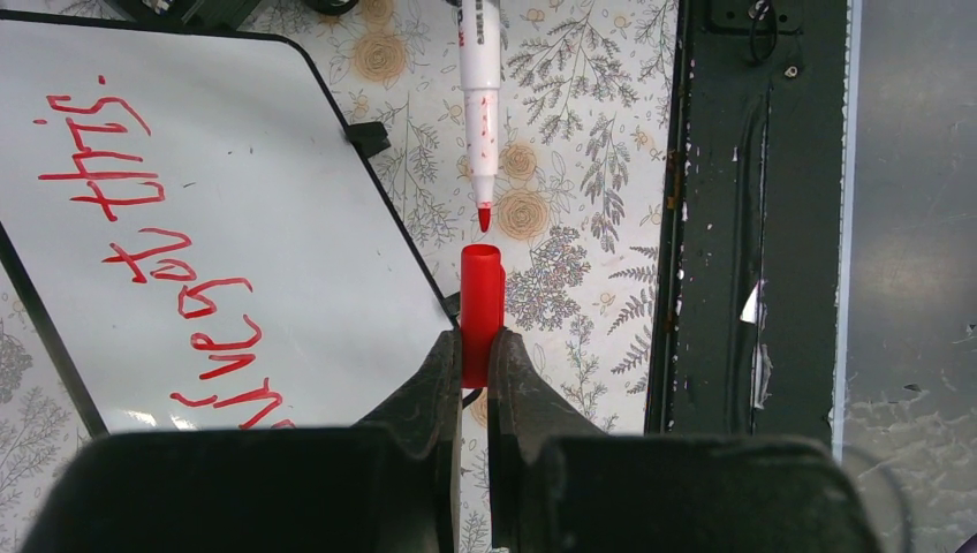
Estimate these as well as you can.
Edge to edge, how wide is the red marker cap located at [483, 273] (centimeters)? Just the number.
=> 1.2
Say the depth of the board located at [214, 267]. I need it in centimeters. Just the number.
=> 26.6
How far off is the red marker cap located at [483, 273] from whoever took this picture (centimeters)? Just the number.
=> 13.5
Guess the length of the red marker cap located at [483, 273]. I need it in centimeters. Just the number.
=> 3.8
